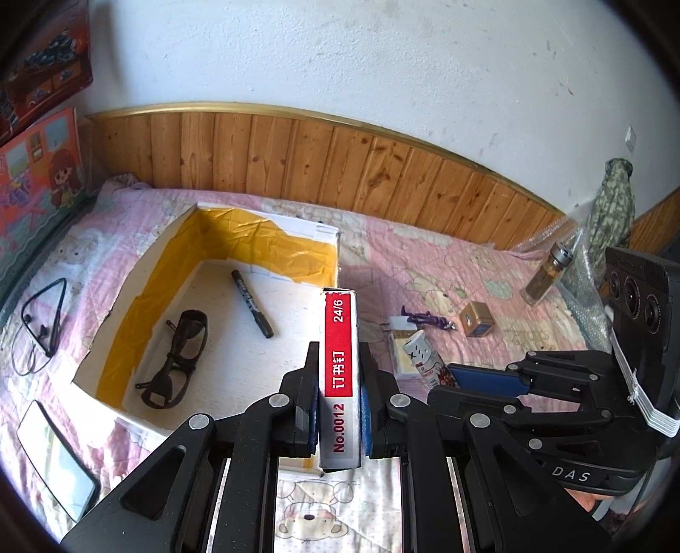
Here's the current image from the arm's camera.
How far back from the lens is the surface at (x=342, y=176)?
It's 23.1 inches away.
What's the depth to the surface at (x=266, y=337)?
It's roughly 13.5 inches from the lens.
Give me the depth of the surface at (x=528, y=220).
Its depth is about 26.5 inches.
From where this photo was taken, how far away is the surface at (x=443, y=311)?
Looks like 18.6 inches.
how far between the surface at (x=443, y=311) and the surface at (x=180, y=232)
It comes to 18.4 inches.
